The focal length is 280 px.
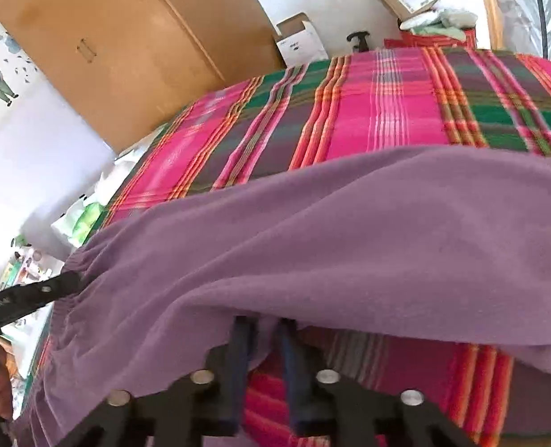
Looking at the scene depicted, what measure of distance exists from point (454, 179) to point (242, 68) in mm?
905

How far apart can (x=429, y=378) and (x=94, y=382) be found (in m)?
0.218

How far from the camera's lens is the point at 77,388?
14.8cm

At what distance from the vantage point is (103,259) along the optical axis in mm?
241

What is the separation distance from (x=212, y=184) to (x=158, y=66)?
0.747 m

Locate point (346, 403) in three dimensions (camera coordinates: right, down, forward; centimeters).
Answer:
(2.0, 4.9, 6.2)

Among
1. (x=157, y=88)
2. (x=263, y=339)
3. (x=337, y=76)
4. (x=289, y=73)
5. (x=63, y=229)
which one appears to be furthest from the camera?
(x=157, y=88)

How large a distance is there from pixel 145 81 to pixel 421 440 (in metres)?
1.049

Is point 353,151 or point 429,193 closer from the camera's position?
point 429,193

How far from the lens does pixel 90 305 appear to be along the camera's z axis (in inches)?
8.26

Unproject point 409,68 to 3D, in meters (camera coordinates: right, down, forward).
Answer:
(0.153, -0.180, 0.251)

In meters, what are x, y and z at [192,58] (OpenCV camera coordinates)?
(-0.241, -0.508, 0.696)

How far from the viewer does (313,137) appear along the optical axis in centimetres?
23.3

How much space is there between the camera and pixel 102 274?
0.234m

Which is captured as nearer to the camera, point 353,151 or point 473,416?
point 473,416

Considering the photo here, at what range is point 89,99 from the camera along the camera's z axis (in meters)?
0.913

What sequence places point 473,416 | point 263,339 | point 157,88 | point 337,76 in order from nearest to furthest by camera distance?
point 473,416 → point 263,339 → point 337,76 → point 157,88

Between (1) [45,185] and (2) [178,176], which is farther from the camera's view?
(1) [45,185]

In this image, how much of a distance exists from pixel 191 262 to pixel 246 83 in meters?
0.353

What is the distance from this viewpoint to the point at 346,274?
11.8 cm

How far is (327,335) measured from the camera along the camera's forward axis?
0.125 metres

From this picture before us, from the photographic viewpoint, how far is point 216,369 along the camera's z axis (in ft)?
0.265

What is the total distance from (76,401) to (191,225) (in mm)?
177
